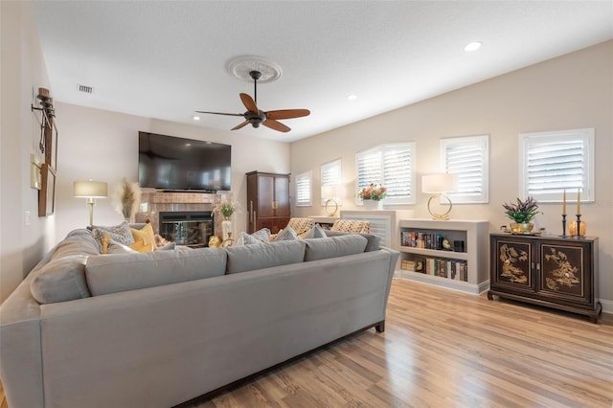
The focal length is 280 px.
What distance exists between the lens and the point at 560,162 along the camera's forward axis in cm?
333

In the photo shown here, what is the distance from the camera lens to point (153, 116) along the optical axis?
5262mm

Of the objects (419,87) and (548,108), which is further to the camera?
(419,87)

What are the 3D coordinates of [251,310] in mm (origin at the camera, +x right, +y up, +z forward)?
(-342, -663, 1731)

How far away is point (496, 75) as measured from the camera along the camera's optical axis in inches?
149

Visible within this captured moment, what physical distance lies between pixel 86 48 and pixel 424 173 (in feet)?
15.5

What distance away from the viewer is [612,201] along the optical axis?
301cm

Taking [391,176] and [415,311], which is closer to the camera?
[415,311]

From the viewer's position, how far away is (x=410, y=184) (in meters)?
4.80

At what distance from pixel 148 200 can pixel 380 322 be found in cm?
465

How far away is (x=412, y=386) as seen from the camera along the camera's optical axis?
5.91ft

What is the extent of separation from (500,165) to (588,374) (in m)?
2.62

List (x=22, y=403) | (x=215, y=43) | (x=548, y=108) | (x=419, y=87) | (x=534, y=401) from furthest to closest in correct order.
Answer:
(x=419, y=87) → (x=548, y=108) → (x=215, y=43) → (x=534, y=401) → (x=22, y=403)

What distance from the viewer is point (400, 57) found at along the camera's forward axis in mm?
3215

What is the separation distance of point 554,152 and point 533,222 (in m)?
0.87

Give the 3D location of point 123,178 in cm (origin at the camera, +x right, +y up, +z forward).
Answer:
(-335, 46, 509)

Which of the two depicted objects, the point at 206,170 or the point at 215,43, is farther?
the point at 206,170

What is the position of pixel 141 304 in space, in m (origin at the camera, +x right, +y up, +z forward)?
(-0.80, -0.49, 1.36)

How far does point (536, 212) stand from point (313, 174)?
4.36 meters

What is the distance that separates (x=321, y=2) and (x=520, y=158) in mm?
3127

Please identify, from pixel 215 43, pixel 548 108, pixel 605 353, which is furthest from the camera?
pixel 548 108

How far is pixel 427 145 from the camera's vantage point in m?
4.55

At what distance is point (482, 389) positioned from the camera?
1.77 metres
